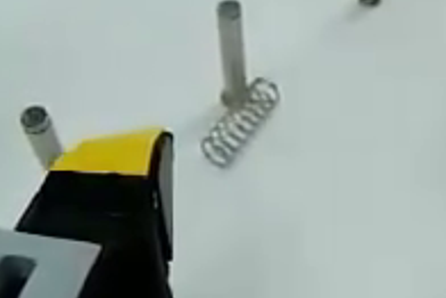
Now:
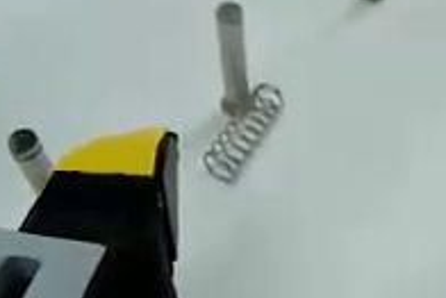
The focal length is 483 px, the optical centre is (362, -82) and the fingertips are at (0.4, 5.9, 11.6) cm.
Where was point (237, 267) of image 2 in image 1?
[235, 258]
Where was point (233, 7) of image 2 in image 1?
[233, 4]
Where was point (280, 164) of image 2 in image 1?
[277, 155]
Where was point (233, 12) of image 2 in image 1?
[232, 9]
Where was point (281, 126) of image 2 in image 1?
[276, 117]
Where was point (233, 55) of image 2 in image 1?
[232, 50]
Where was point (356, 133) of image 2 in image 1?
[347, 126]
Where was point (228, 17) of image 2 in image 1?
[228, 13]
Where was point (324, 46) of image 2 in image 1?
[322, 46]
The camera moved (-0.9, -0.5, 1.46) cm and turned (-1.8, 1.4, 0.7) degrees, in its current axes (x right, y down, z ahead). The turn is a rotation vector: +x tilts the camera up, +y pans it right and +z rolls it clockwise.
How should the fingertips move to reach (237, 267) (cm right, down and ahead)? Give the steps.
Match in image 1: (235, 258)
Lens distortion: too large to triangulate
Estimated depth ≈ 13.6 cm
Right of the camera ≈ -4.5 cm
Down from the camera ≈ 12.5 cm
From the fingertips = (right, down, depth) − fingertips = (-4.5, 12.5, 13.6) − (0.4, 5.9, 11.6) = (-4.9, 6.6, 2.0) cm
If I closed now, would that point be between the fingertips? no
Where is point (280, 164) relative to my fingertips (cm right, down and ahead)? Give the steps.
Match in image 1: (277, 155)
Lens distortion: too large to triangulate
Estimated depth ≈ 18.5 cm
Right of the camera ≈ -3.5 cm
Down from the camera ≈ 10.5 cm
From the fingertips = (right, down, depth) − fingertips = (-3.5, 10.5, 18.5) − (0.4, 5.9, 11.6) = (-3.9, 4.6, 6.9) cm
If I closed now, would that point be between the fingertips? no
